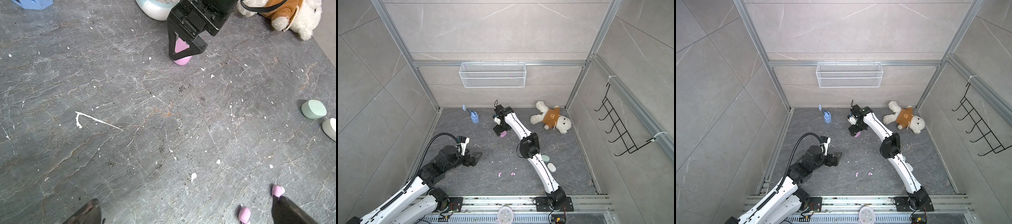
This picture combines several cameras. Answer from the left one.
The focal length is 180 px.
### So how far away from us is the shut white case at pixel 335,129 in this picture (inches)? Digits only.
16.4

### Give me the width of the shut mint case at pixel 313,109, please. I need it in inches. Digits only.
2.3

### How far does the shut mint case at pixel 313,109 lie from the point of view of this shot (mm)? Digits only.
417

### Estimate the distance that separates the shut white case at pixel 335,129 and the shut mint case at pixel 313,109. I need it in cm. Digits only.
7.0

